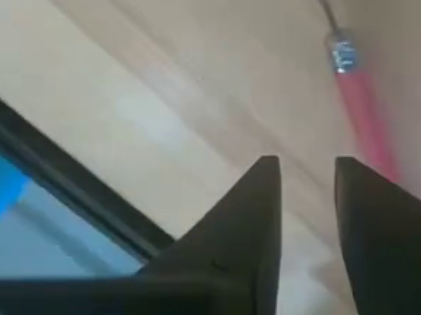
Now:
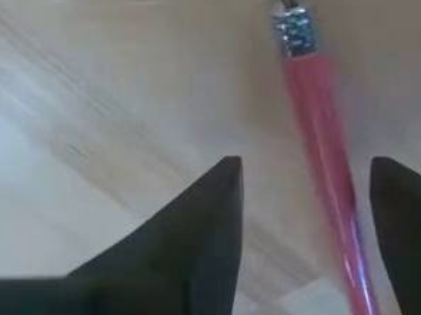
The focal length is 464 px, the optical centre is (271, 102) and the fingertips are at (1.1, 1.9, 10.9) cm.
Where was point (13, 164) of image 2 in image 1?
[172, 138]
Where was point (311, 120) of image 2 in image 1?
[361, 114]
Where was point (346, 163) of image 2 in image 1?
[391, 144]
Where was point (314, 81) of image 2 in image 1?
[357, 89]
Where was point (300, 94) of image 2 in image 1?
[351, 97]
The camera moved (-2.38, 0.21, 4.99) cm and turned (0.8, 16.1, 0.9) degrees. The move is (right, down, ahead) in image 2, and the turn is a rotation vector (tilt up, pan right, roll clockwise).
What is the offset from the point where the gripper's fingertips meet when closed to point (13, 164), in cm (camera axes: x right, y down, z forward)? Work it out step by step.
Match in image 1: (172, 138)
Lens distortion: small
With the camera's turn undone = (172, 138) rotated by (-0.8, -16.1, -0.9) degrees = (23, 152)
Disparity in y = 152 − 164 = -12 px
Pixels from centre = 152 − 102 = 50 px
Depth = (focal length × move down − pixels from centre × move ahead) / disparity = (464 × 0.21 − 50 × 4.99) / (-12) = (97.44 − 249.5) / (-12) = -152.06 / (-12) = 12.7 cm
Right of the camera = (x − centre x) × depth / focal length = (13 − 271) × 12.7 / 464 = -7.1 cm
Down from the camera = (y − centre y) × depth / focal length = (164 − 102) × 12.7 / 464 = 1.7 cm
Offset = (right, down, depth) − fingertips = (-7.1, 1.7, 12.7) − (1.1, 1.9, 10.9) = (-8.2, -0.2, 1.8) cm
Between the fingers? no
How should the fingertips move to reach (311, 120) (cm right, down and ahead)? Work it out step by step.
Match in image 1: (361, 114)
Lens distortion: small
With the camera's turn undone = (361, 114) rotated by (-0.8, -16.1, -0.9) degrees = (230, 120)
Disparity in x = 230 − 311 = -81 px
Pixels from centre = 230 − 271 = -41 px
Depth = (focal length × move right − pixels from centre × move ahead) / disparity = (464 × (-2.38) − (-41) × 4.99) / (-81) = (-1104.32 − (-204.59)) / (-81) = -899.73 / (-81) = 11.1 cm
Right of the camera = (x − centre x) × depth / focal length = (311 − 271) × 11.1 / 464 = 1.0 cm
Down from the camera = (y − centre y) × depth / focal length = (120 − 102) × 11.1 / 464 = 0.4 cm
Offset = (right, down, depth) − fingertips = (1.0, 0.4, 11.1) − (1.1, 1.9, 10.9) = (-0.1, -1.5, 0.2) cm
Between the fingers? maybe
